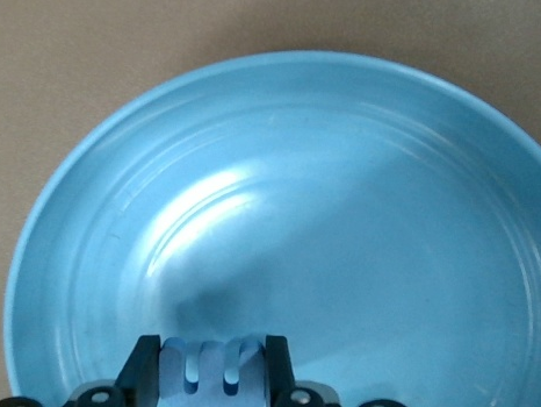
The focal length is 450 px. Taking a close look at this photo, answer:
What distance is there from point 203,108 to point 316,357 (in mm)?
100

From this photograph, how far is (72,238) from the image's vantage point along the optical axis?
15.4 centimetres

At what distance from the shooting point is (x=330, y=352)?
169 mm

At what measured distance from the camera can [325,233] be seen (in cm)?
16.1

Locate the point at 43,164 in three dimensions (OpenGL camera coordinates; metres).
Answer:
(-0.086, 0.015, -0.164)

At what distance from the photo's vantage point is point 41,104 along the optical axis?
0.160m

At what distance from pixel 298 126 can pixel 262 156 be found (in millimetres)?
16

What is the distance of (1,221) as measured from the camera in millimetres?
169

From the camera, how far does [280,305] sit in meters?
0.166

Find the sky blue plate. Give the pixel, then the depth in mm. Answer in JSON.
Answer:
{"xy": [329, 248], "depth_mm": 162}

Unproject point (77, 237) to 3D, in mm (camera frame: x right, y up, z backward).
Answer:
(-69, -12, -155)

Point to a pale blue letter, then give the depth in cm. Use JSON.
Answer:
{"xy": [210, 373], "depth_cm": 14.6}

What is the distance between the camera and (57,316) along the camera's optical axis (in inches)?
6.30

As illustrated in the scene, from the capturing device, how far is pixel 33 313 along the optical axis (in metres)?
0.153

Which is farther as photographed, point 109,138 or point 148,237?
point 148,237

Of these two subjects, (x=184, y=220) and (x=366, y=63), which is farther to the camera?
(x=184, y=220)

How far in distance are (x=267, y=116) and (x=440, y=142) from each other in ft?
0.180

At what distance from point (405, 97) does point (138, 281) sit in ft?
0.368
